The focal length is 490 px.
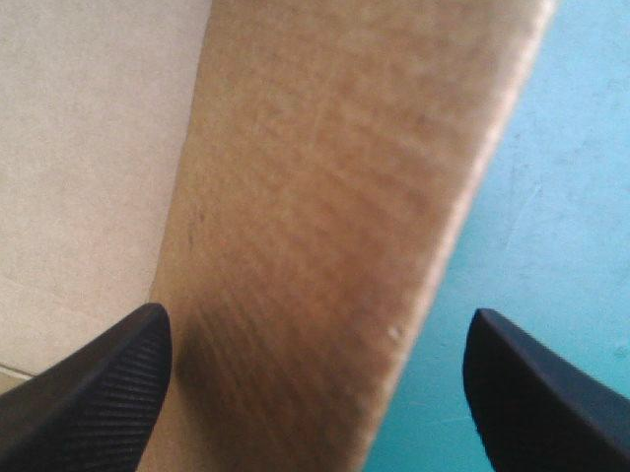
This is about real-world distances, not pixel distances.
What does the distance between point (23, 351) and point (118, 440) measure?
0.423 ft

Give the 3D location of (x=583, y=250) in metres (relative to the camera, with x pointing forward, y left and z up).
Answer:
(0.167, -0.091, -0.005)

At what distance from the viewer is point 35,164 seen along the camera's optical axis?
0.575 feet

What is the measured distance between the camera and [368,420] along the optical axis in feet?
0.217

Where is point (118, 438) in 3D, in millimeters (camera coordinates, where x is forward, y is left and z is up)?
(96, 37, -39)

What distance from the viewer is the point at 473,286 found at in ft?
0.571

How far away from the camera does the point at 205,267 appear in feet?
0.406

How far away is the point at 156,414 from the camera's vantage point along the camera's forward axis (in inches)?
4.51

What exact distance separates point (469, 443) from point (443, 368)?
3.4 centimetres

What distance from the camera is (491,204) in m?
0.166

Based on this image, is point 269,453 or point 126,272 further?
point 126,272

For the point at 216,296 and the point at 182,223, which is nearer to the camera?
the point at 216,296

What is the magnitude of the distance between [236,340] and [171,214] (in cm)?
7.9

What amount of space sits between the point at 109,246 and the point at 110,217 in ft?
0.038

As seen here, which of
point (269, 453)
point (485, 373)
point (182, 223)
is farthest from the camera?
point (182, 223)

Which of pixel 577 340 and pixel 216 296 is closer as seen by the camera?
pixel 216 296

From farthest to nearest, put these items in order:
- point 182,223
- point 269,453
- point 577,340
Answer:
point 577,340 > point 182,223 > point 269,453

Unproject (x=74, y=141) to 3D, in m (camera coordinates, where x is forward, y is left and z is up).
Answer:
(0.172, 0.085, 0.034)

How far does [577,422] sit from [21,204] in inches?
7.29

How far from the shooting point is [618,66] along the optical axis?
150 mm

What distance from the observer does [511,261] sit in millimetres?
170

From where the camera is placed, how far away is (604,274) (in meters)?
0.169

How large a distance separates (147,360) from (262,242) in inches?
1.48
